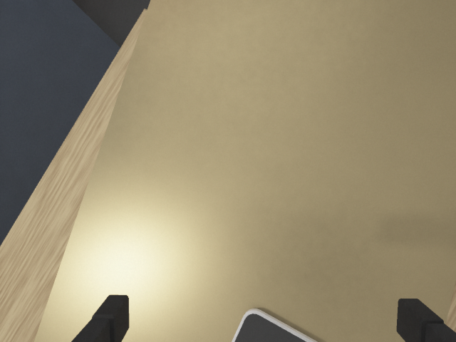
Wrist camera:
Question: How far does the hand need to go straight ahead to be even with the spot at pixel column 318, row 70, in mm?
Answer: 151

Question: What is the Euclidean distance from the gripper fingertips to the spot at pixel column 125, row 245, in mm?
Answer: 181

Question: If I want the fingers aimed exactly at the spot at pixel column 268, row 35, how do I shift them without going forward, in mm? Count right and up as positive.
Answer: (+20, +159)

Question: What forward advance puts the fingertips level with the spot at pixel column 268, row 35, in mm?
Answer: 167

Question: how far left-right is the spot at pixel column 318, row 70 relative to the hand
(Unit: mm) Count right as positive.
Answer: +59

